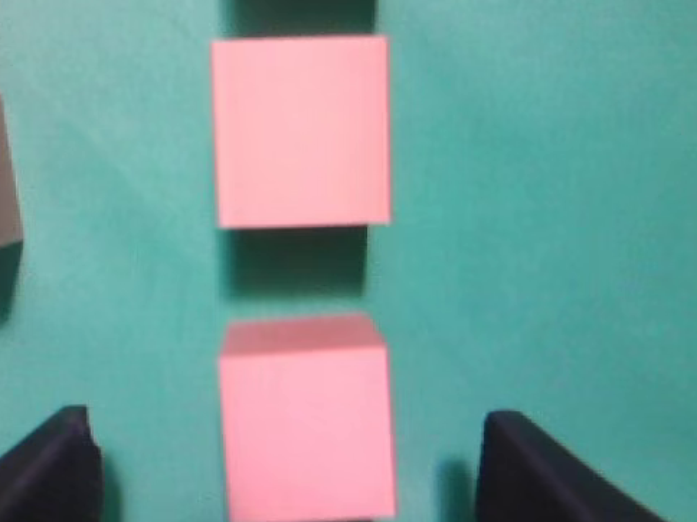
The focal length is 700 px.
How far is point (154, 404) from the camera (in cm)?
15.0
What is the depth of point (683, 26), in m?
0.144
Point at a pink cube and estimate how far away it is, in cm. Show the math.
Position in the image: (304, 381)
Edges: (224, 426), (390, 416)
Apparent size = √((390 - 224)² + (426 - 416)²) = 166 px
Actual size ≈ 2.9 cm
Distance from the camera = focal length · actual size / apparent size = 700 · 2.9 / 166 = 12.2 cm
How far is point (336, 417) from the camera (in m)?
0.122
